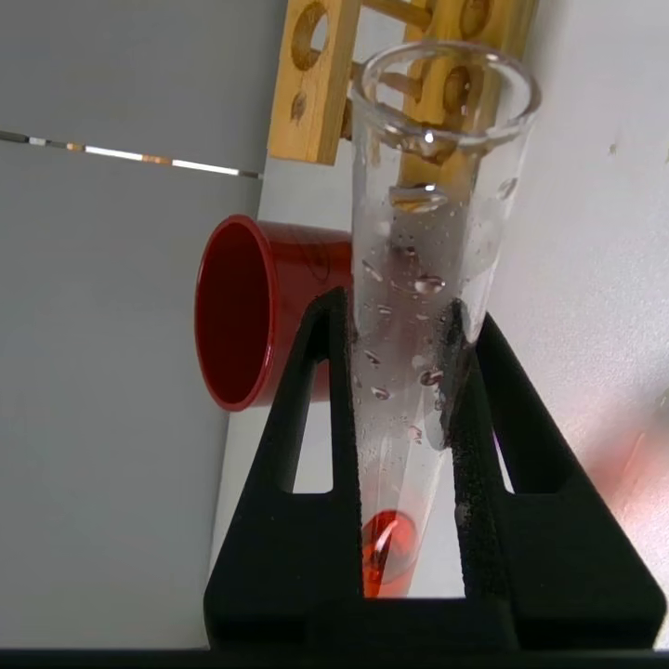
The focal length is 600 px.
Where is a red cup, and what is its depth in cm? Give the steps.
Pixel: (275, 263)
Endpoints: (253, 405), (282, 224)
Span in pixels = √((282 − 253)² + (405 − 224)²) = 183 px
Real span ≈ 7.2 cm
Distance from the camera = focal length × real span ÷ span in pixels = 600 × 7.2 ÷ 183 = 23.6 cm
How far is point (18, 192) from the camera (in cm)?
35.9
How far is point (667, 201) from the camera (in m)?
0.190
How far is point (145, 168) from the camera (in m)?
0.391
